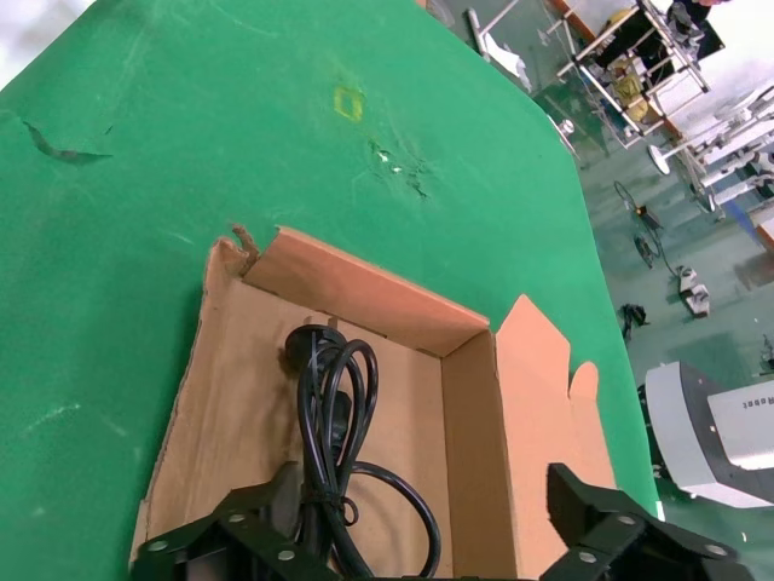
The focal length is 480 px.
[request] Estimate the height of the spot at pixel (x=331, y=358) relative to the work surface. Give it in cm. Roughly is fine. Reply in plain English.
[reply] The spot at pixel (x=331, y=358) is 4 centimeters above the work surface.
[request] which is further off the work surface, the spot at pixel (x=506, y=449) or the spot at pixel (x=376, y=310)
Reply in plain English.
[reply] The one that's higher is the spot at pixel (x=506, y=449).
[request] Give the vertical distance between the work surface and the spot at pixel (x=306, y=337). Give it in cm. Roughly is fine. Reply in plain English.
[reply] The spot at pixel (x=306, y=337) is 3 centimeters above the work surface.
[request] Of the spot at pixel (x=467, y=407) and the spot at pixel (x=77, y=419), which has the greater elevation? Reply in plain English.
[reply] Of the spot at pixel (x=467, y=407) and the spot at pixel (x=77, y=419), the spot at pixel (x=467, y=407) is higher.
